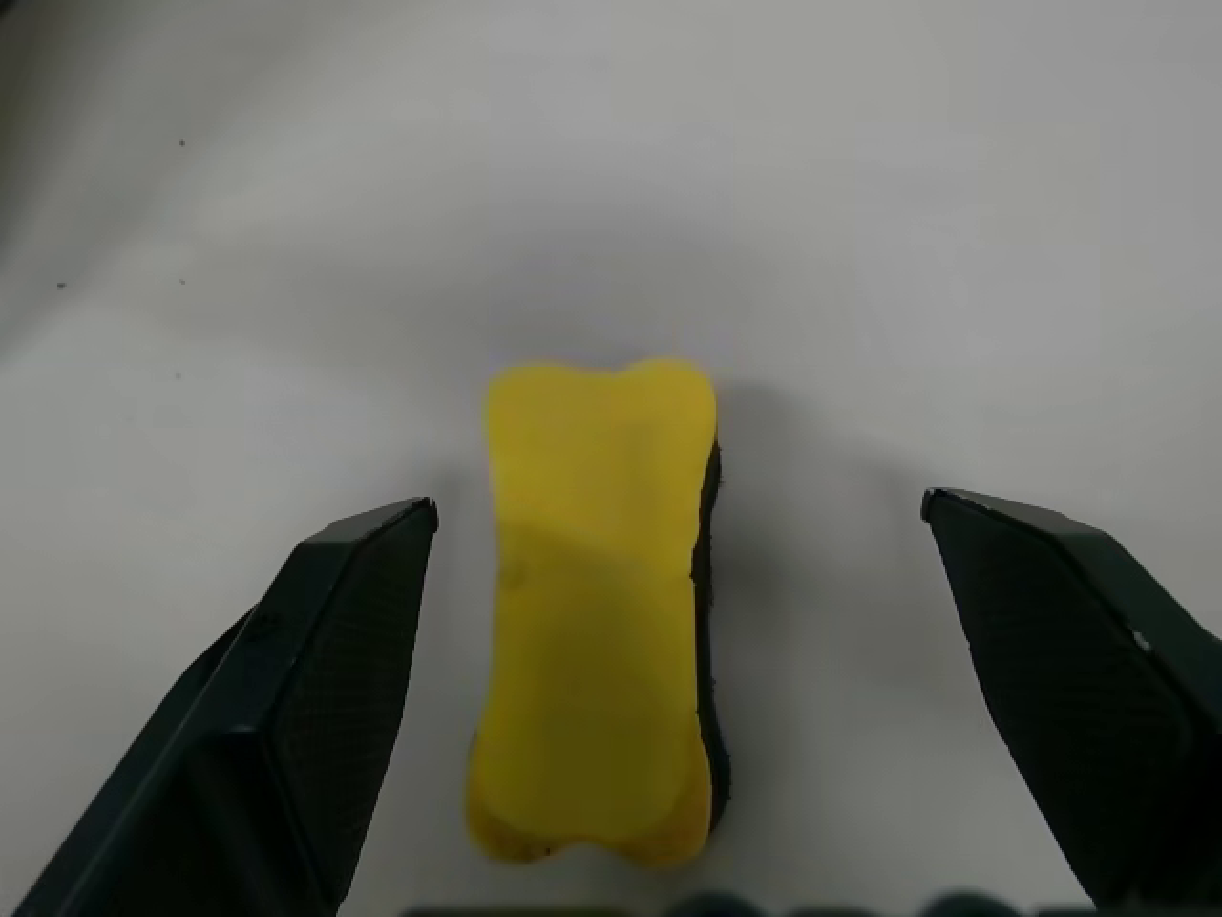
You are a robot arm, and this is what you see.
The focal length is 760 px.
How wide is the eraser from the gripper's point of view?
about 0.027 meters
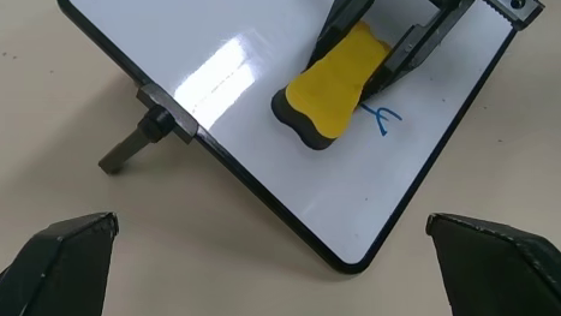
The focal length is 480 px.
How wide is the yellow eraser from the gripper's point of view?
about 0.030 meters
